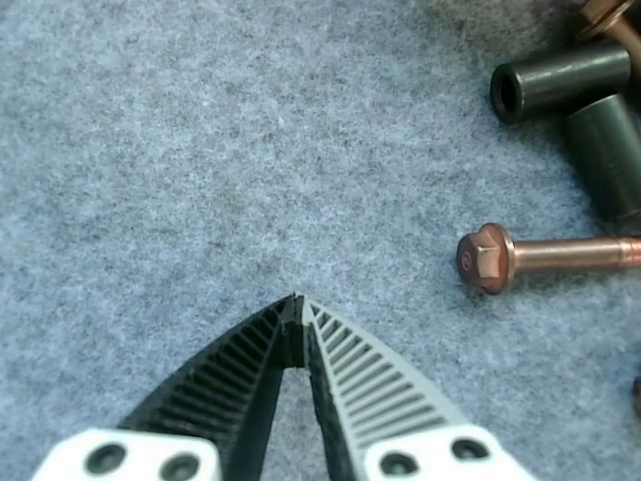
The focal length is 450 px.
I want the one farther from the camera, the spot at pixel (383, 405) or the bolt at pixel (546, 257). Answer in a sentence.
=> Of the spot at pixel (383, 405) and the bolt at pixel (546, 257), the one farther from the camera is the bolt at pixel (546, 257).
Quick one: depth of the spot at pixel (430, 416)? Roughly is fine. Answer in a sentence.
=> The photo places the spot at pixel (430, 416) at a depth of 8cm.
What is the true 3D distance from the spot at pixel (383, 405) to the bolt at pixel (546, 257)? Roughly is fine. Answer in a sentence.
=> Going straight from the spot at pixel (383, 405) to the bolt at pixel (546, 257) covers 7cm.
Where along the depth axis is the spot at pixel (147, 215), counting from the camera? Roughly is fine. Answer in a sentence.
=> The depth of the spot at pixel (147, 215) is 13cm.
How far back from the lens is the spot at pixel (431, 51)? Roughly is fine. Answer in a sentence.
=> The spot at pixel (431, 51) has a depth from the camera of 14cm.
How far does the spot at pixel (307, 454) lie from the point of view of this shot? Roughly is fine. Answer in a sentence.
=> In this image, the depth of the spot at pixel (307, 454) is roughly 13cm.
